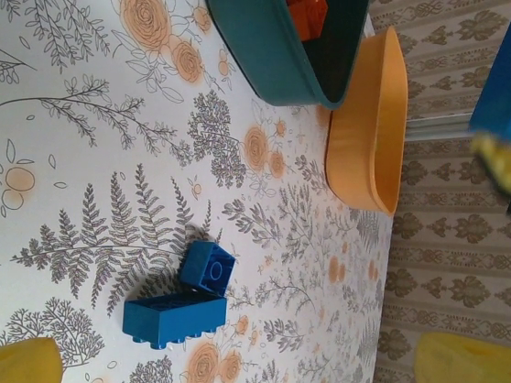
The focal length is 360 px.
How should I move — left/right, up/down — so the gripper aims at the teal bin at pixel (288, 72)? Round it. Answer: right: 4 centimetres and up: 5 centimetres
Which is closer to the manipulator's fingertips, the blue brick at pixel (207, 268) or the orange bin at pixel (368, 125)? Answer: the blue brick
Please estimate how far the teal bin at pixel (288, 72) lies ahead of the gripper tips along its pointing axis. Round it. Answer: approximately 23 centimetres
